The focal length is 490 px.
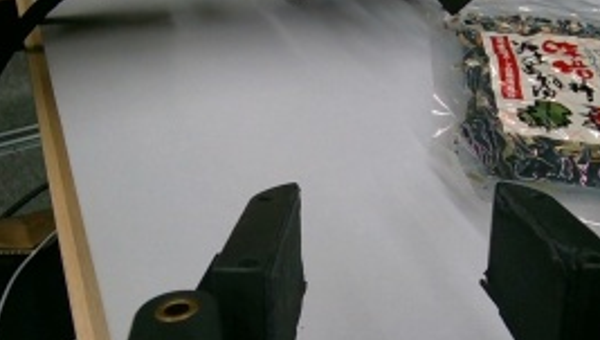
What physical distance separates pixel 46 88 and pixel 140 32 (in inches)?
3.10

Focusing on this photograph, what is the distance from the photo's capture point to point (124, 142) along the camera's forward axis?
30.9 cm

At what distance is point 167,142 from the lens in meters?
0.31

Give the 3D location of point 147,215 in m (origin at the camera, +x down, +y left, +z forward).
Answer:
(0.024, 0.080, 0.269)

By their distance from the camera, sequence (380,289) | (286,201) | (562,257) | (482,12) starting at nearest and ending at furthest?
(562,257) < (286,201) < (380,289) < (482,12)

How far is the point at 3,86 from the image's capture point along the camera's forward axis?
56.07 inches

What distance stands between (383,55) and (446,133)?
9.6cm

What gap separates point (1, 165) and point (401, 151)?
3.936 feet

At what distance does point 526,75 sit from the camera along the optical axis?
31.5cm

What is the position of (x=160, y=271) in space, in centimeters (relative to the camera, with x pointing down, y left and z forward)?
(4.9, 6.7, 24.5)

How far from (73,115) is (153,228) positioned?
114 millimetres

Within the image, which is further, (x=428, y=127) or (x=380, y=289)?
(x=428, y=127)

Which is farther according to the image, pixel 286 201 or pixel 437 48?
pixel 437 48

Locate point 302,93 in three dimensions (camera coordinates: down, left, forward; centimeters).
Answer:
(-5.2, -0.2, 33.6)

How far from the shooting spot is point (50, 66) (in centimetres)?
36.6

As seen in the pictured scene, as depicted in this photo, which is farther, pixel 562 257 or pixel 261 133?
pixel 261 133

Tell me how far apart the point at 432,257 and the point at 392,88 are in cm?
13.9

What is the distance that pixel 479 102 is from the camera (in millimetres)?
294

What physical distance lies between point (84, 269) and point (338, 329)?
0.423ft

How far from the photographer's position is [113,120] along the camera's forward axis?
32.4 centimetres

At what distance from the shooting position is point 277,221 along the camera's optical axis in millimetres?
86

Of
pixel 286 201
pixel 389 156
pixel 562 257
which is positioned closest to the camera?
pixel 562 257

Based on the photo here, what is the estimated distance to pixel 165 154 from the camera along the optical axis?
0.987 ft
